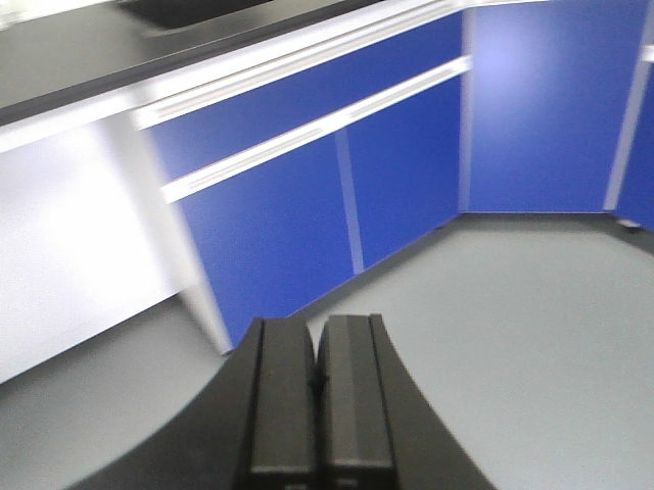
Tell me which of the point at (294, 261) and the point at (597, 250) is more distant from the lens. The point at (597, 250).
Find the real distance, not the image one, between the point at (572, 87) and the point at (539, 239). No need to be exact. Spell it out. Forty-four centimetres.
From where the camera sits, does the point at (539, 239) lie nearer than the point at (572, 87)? No.
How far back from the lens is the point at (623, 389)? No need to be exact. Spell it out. One hundred four centimetres.
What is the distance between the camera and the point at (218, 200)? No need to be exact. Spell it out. Ninety-six centimetres.
